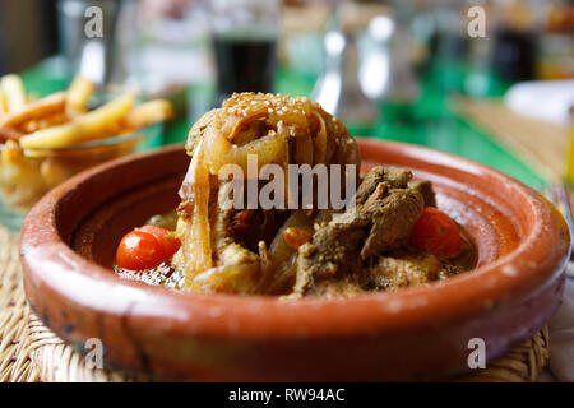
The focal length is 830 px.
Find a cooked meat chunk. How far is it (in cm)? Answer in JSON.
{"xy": [360, 233], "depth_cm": 39.6}
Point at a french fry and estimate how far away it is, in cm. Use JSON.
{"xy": [80, 126], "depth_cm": 51.3}
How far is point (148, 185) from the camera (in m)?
0.482
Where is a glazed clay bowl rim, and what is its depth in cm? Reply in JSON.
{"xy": [300, 314], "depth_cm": 32.0}
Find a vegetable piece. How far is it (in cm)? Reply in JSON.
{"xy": [146, 247], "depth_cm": 41.3}
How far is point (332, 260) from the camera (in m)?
0.380
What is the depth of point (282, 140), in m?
0.394
